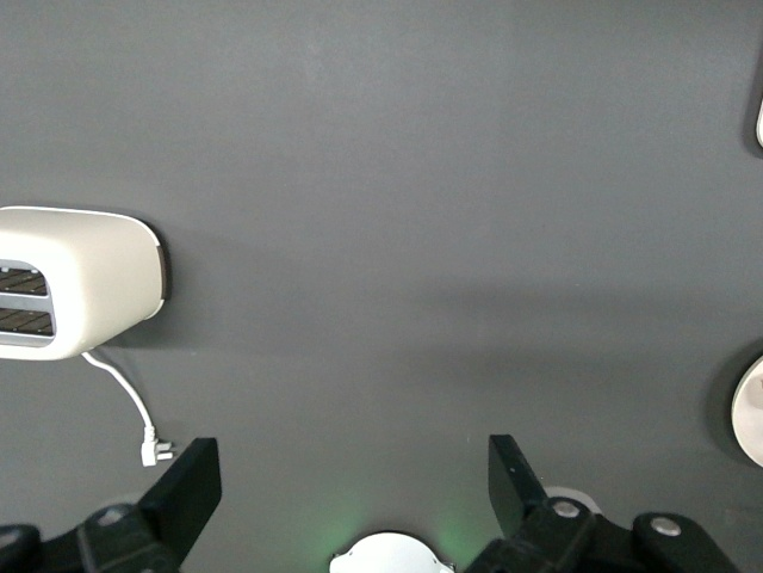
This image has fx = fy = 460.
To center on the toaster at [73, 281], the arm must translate left.
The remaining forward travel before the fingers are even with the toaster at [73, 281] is 279 millimeters.
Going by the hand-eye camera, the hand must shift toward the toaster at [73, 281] up.
